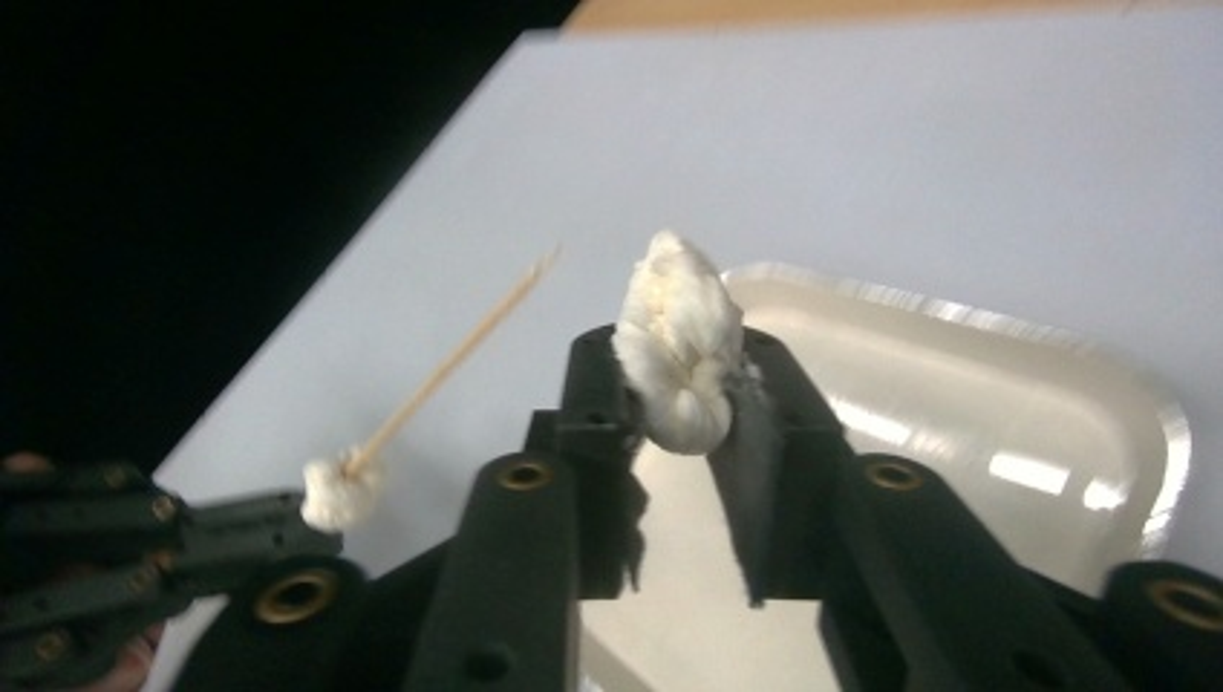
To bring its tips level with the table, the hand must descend 11 cm.
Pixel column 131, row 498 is 11 cm above the table.
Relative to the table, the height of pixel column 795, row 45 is 0 cm.
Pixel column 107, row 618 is 10 cm above the table.
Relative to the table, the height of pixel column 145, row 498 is 11 cm.
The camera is 19 cm above the table.
